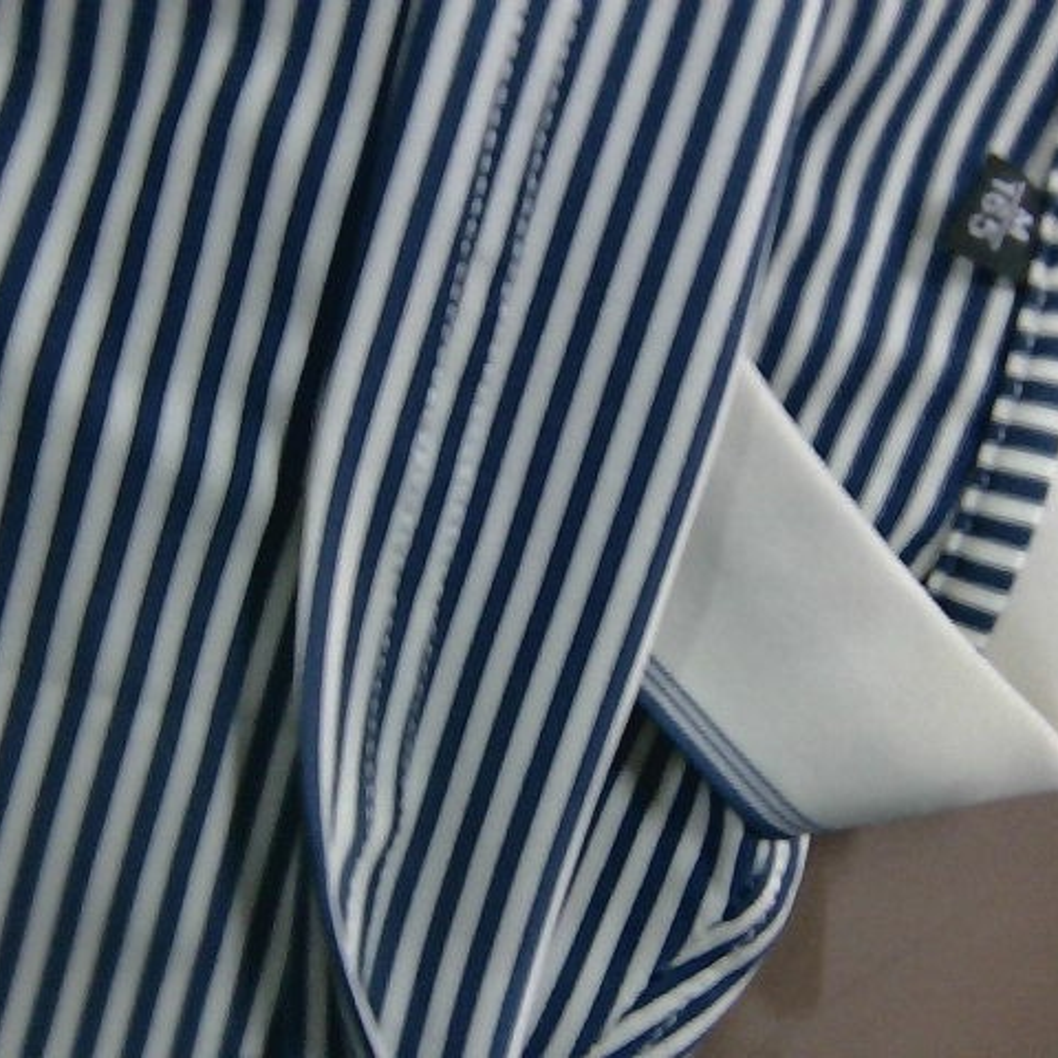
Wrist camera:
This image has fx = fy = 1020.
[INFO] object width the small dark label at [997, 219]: 11 millimeters.
